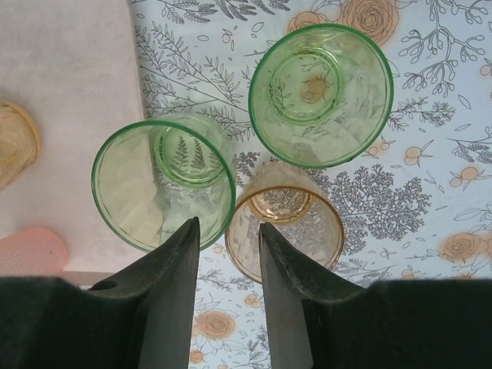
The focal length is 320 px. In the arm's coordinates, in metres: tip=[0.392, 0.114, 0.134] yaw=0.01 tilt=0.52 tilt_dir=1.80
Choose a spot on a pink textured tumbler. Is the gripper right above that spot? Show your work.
Pink textured tumbler: pixel (32, 251)
Where the gripper would land: (236, 202)
Error right in the image ≈ -0.181 m
Error up in the image ≈ -0.077 m
Image right, in the arm's axes = (cos(yaw), sin(yaw)) = (cos(0.01), sin(0.01)) = (1.000, 0.010)
Image up, in the arm's axes = (-sin(yaw), cos(yaw)) = (-0.010, 1.000)
Move = error right × image right + error up × image up = -0.181 × (1.000, 0.010) + (-0.077) × (-0.010, 1.000) = (-0.180, -0.079) m
Goal = tip + move = (0.392, 0.114) + (-0.180, -0.079) = (0.212, 0.035) m
Length of the move = √((-0.180)² + (-0.079)²) = 0.197 m
Lined up (within 0.02 m)? 0.197 ≥ 0.02, so no
